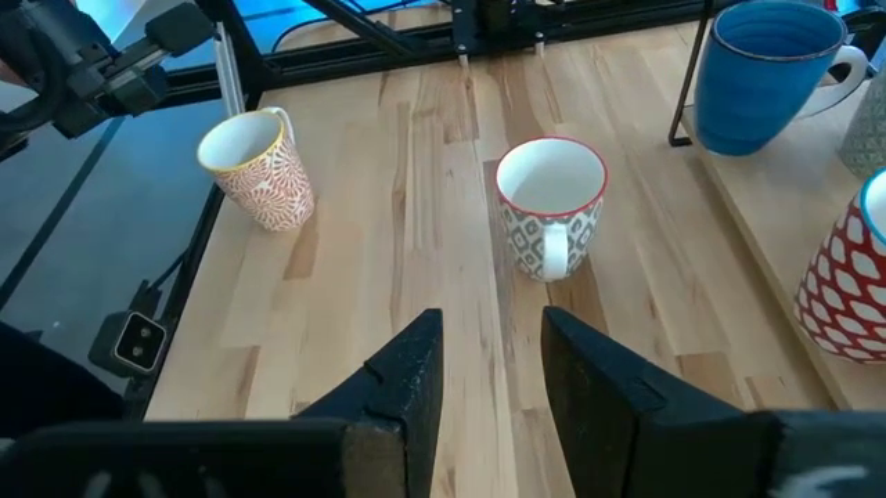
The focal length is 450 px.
Prompt: After a pan to centre the orange-patterned mug at <263, 140> that stops halfway, on which side of centre does the orange-patterned mug at <263, 140> remain, right or left?
Response: Left.

Prompt: For the orange-patterned mug at <263, 140> to come early in a sideways sweep across the picture, which side should the sweep start on, left or right?
Response: Left.

